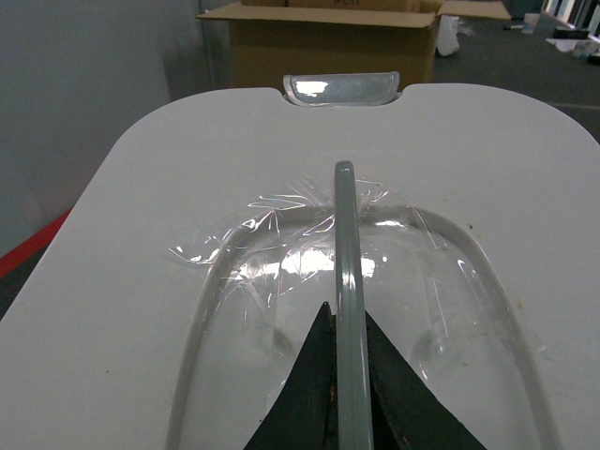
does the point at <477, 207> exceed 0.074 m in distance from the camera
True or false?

True

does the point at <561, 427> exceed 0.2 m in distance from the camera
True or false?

False

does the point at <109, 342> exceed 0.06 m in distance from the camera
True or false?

True

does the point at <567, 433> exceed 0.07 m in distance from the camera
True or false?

True

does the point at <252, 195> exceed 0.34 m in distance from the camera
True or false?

False

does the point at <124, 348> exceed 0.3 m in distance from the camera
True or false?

False

